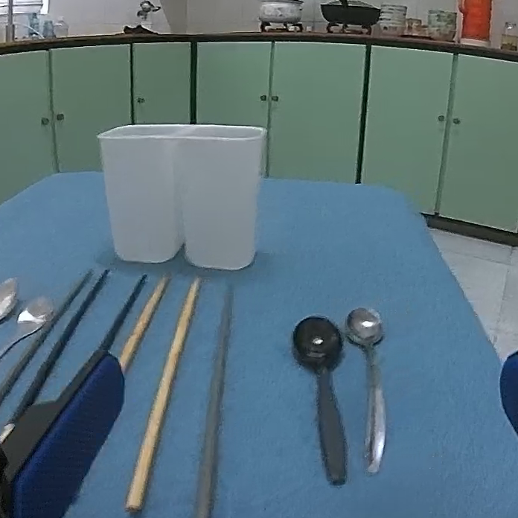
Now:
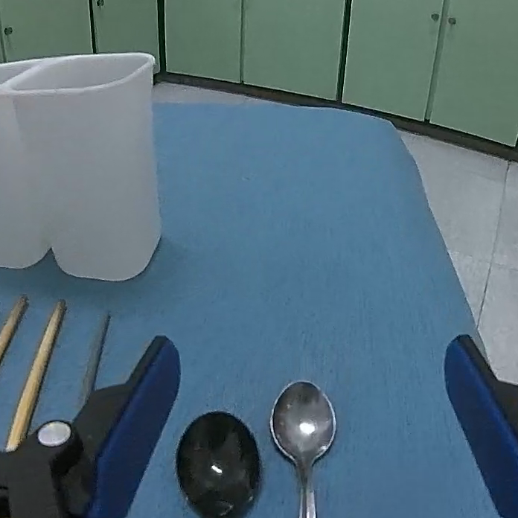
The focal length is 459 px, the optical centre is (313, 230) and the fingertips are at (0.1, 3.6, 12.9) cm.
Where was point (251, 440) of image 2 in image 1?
[336, 329]
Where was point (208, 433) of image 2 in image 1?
[311, 325]
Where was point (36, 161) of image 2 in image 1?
[190, 186]
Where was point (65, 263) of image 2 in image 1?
[193, 257]
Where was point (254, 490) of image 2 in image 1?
[341, 353]
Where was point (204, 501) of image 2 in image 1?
[310, 358]
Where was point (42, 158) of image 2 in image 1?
[195, 184]
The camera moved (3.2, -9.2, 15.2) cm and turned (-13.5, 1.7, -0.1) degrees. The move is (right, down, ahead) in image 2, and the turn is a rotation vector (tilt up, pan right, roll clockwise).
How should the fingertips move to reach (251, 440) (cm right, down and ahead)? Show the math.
Same point in image 1: (336, 329)
Lens distortion: noticeable, but triangulation still works here
Corrected for the turn = (336, 329) rotated by (13.5, -1.7, 0.1) degrees = (322, 219)
Shift in y = 219 - 440 = -221 px
Pixels from centre = 219 - 230 = -11 px
Depth = (focal length * move down - pixels from centre * move ahead) / shift = (459 * (-9.2) - (-11) * 15.2) / (-221) = (-4222.8 - (-167.2)) / (-221) = -4055.6 / (-221) = 18.4 cm
Right of the camera ~ -2.7 cm
Down from the camera ~ 9.1 cm
From the fingertips = (right, down, depth) - fingertips = (-2.7, 9.1, 18.4) - (0.1, 3.6, 12.9) = (-2.8, 5.5, 5.5) cm
Would closing now pinch that exact spot? no
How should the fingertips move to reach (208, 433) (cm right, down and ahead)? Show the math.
Same point in image 1: (311, 325)
Lens distortion: too large to triangulate
Depth ~ 17.0 cm
Right of the camera ~ -4.3 cm
Down from the camera ~ 8.2 cm
From the fingertips = (right, down, depth) - fingertips = (-4.3, 8.2, 17.0) - (0.1, 3.6, 12.9) = (-4.4, 4.6, 4.1) cm
Would closing now pinch that exact spot? no
